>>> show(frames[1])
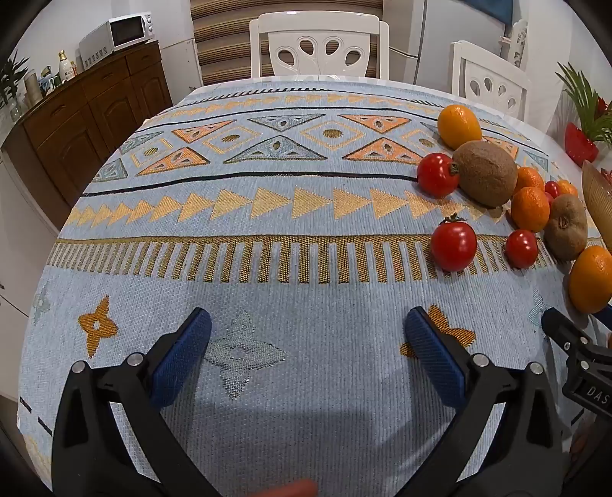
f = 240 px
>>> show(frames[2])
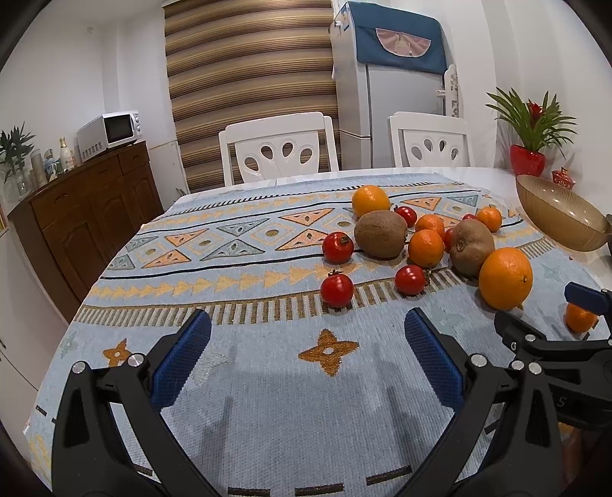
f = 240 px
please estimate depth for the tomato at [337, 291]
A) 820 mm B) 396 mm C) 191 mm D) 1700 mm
C
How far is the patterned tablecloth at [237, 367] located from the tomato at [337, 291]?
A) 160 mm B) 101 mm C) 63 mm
B
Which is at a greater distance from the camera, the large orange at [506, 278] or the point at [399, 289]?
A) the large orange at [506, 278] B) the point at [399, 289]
B
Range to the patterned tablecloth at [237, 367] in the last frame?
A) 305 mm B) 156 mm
B
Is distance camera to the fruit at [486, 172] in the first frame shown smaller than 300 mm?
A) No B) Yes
B
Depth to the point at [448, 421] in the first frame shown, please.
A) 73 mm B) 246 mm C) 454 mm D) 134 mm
A
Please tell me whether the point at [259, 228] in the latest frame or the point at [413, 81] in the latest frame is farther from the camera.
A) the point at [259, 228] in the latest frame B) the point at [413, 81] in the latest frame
B
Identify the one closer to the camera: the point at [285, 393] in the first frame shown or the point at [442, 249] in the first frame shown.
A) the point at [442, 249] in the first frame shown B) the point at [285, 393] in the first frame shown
B
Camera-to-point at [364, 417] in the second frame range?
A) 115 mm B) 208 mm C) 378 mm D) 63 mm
A
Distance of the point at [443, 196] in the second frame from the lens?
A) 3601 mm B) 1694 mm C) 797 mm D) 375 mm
D
